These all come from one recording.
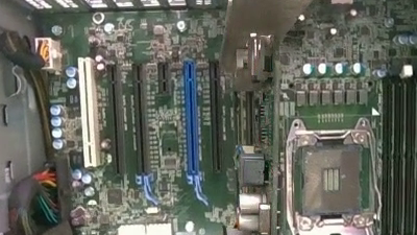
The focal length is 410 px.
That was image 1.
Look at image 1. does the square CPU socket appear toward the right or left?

Right

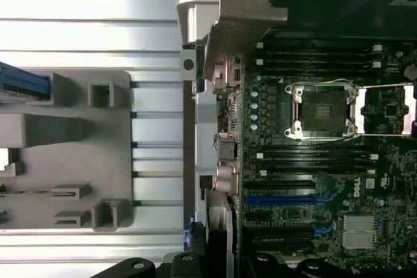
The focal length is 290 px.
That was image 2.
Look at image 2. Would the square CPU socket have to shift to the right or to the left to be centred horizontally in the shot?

Left

